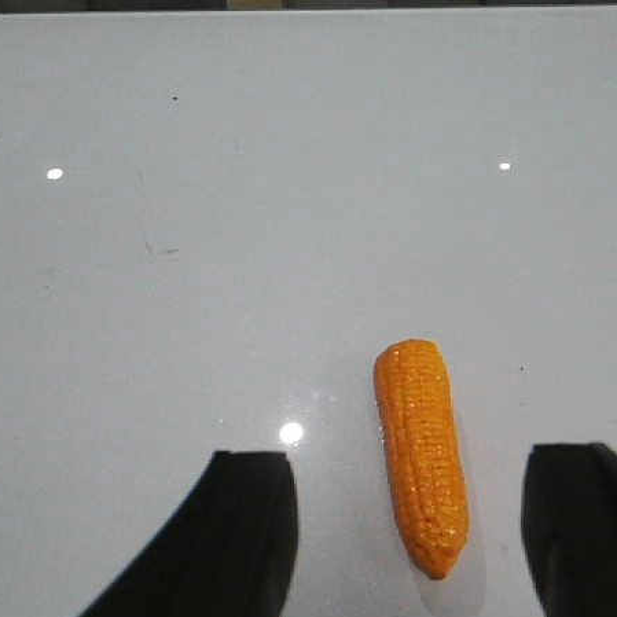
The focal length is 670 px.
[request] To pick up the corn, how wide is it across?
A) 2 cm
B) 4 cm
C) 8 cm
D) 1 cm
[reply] B
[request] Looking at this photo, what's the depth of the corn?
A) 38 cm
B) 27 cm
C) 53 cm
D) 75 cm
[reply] A
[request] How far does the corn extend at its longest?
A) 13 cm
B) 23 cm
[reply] A
